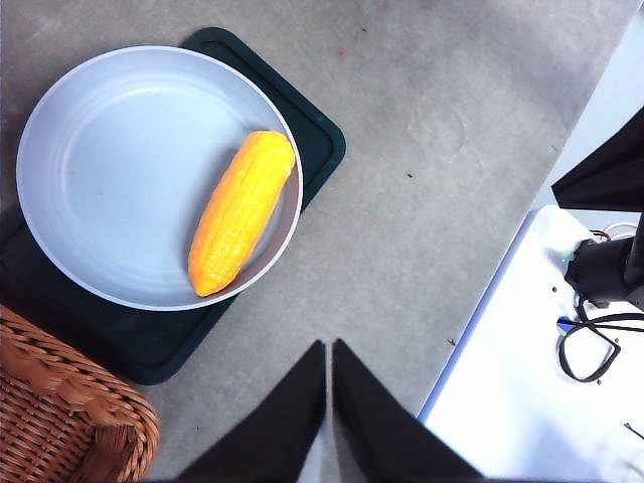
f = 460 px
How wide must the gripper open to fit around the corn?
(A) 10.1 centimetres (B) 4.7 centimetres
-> (B)
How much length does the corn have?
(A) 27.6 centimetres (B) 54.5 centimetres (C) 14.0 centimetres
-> (C)
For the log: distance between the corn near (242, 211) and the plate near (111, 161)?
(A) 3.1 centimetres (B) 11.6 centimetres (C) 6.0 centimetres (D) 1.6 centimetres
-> (B)
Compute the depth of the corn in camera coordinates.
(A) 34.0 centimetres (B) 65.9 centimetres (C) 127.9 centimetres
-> (A)
